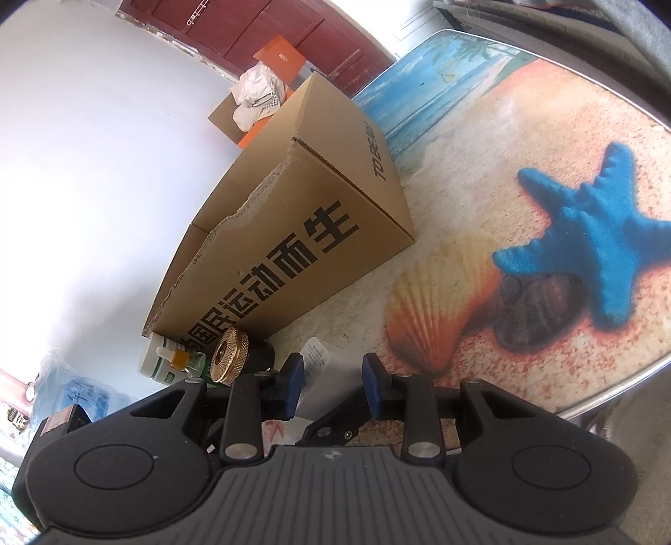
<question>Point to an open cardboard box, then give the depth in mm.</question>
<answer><302, 234>, 203 mm</answer>
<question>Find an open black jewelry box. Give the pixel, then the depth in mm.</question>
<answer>This image doesn't seem to have an open black jewelry box in it.</answer>
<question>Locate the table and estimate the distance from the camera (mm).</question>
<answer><524, 126>, 175 mm</answer>
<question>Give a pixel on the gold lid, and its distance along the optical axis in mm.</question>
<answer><228, 356>, 260 mm</answer>
